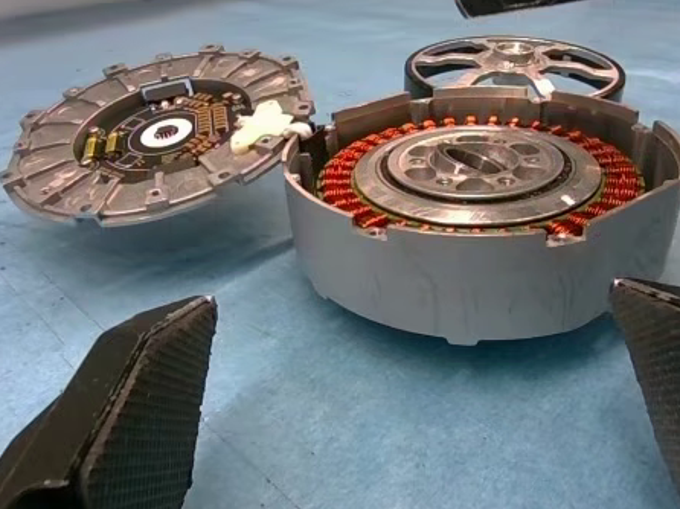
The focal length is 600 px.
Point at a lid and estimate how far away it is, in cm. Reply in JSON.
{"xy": [134, 147], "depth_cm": 18.2}
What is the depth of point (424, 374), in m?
0.125
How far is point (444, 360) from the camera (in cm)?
12.9
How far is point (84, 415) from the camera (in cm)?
6.7
